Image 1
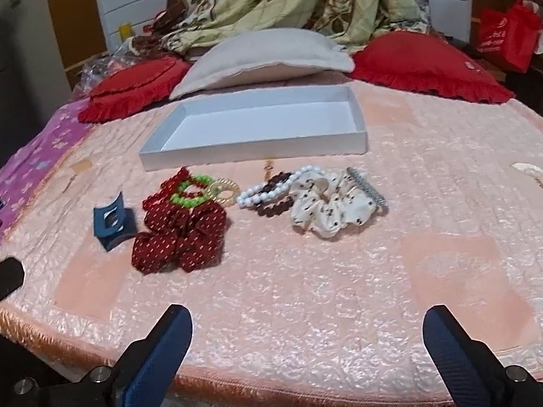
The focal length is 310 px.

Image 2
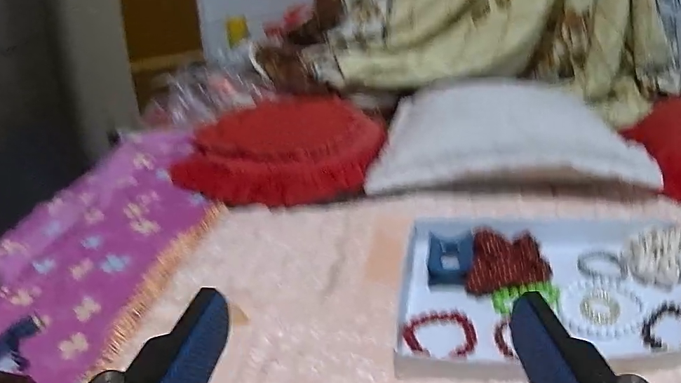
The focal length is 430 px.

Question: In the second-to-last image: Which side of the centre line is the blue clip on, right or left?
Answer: Left

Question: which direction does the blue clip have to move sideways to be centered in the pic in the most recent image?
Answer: Left

